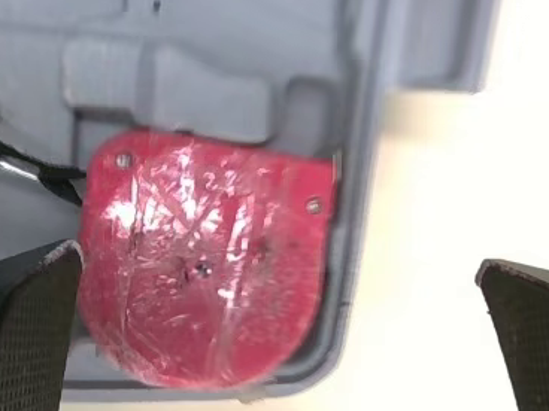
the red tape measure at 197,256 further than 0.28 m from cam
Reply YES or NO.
NO
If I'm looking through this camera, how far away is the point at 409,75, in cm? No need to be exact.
14 cm
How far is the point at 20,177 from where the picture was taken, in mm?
133 mm
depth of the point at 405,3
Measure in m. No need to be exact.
0.14 m
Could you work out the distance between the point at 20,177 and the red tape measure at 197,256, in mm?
45 mm
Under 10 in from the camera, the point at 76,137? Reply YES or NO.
YES
